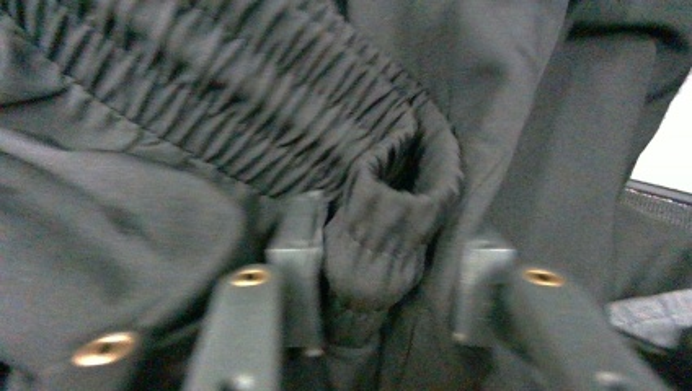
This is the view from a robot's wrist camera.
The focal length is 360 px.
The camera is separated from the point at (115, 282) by 10 centimeters.
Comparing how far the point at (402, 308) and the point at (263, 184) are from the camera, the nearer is the point at (402, 308).
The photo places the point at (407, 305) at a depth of 9 centimeters.
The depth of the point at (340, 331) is 9 centimeters.
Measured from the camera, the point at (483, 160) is 12 centimeters away.
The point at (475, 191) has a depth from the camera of 11 centimeters.
